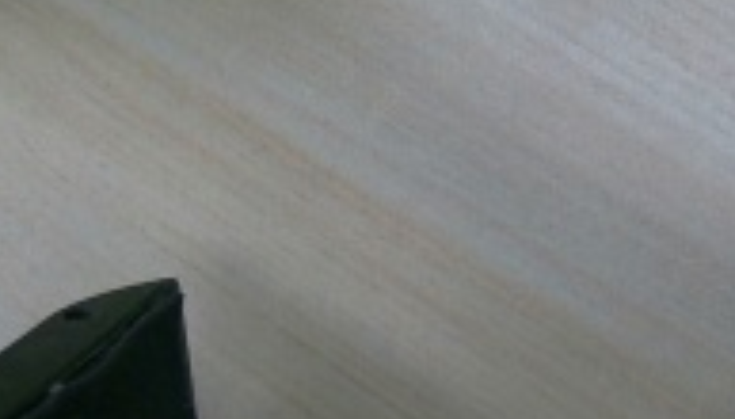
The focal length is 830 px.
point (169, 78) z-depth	12.4 centimetres
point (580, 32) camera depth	11.6 centimetres
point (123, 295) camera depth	8.8 centimetres
